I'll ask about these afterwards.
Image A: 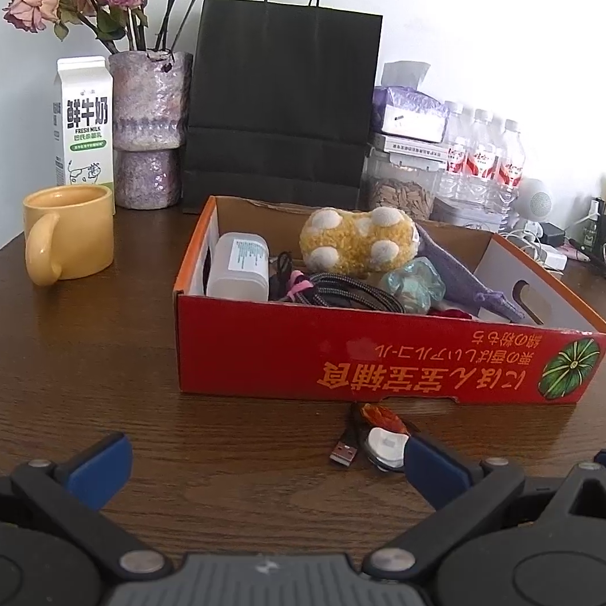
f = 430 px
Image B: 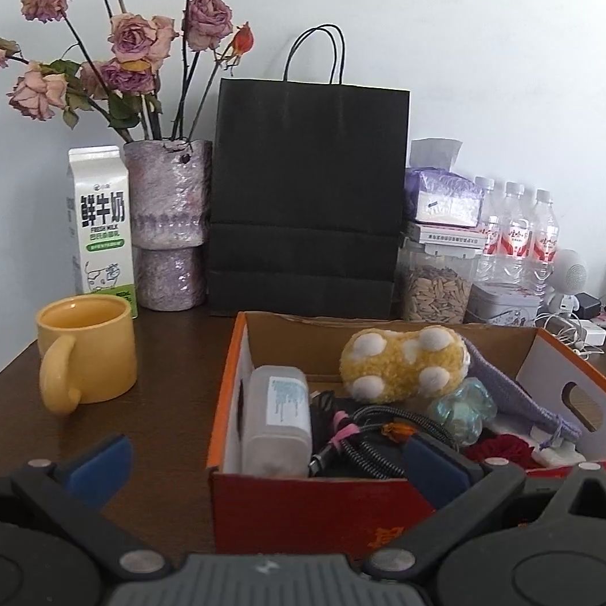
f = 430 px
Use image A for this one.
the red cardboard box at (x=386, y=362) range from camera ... 25.5 cm
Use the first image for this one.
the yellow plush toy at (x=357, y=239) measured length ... 10.0 cm
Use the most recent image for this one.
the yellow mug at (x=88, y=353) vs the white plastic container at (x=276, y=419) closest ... the white plastic container
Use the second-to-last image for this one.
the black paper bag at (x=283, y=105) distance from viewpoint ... 53.2 cm
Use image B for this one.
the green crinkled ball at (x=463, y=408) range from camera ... 30.2 cm
